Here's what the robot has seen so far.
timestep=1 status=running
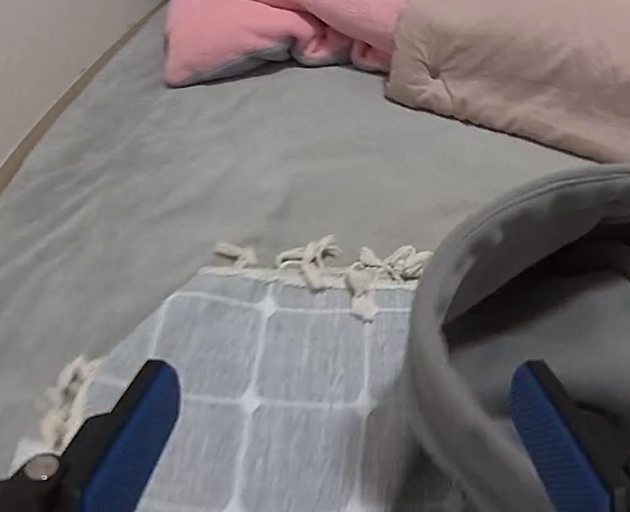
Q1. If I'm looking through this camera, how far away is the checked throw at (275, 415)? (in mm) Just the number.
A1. 275

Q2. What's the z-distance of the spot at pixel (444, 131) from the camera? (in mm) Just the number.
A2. 458

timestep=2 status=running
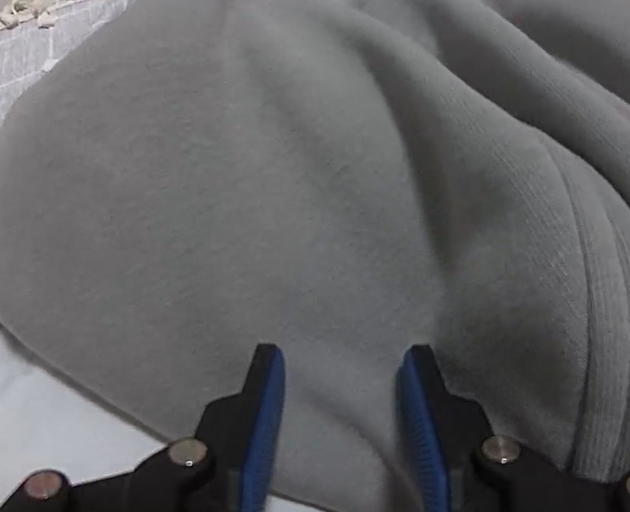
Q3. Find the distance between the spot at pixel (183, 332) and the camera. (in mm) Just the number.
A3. 122

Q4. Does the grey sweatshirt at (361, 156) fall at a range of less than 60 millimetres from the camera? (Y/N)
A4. N

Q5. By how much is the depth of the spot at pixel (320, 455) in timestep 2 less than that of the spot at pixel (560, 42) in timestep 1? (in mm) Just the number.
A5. 305

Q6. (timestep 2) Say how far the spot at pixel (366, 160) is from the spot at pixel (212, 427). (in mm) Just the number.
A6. 75

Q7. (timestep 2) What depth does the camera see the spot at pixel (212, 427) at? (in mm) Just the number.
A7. 86

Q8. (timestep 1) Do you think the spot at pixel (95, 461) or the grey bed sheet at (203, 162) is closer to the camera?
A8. spot at pixel (95, 461)

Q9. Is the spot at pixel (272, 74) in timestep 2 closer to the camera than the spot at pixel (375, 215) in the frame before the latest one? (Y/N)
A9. Y

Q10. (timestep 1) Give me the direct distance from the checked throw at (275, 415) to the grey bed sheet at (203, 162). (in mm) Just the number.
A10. 260

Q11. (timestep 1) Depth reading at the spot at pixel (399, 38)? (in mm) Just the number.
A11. 482

